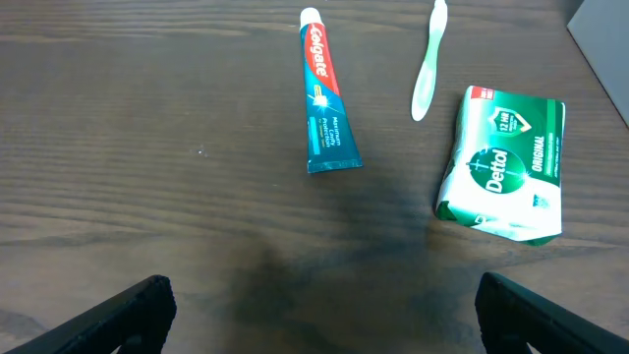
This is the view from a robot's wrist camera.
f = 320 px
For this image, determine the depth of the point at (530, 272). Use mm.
167

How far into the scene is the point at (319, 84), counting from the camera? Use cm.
21.9

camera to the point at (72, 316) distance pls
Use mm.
177

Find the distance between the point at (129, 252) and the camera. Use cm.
19.2

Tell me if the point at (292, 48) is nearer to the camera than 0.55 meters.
Yes.

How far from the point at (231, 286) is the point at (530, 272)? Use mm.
161

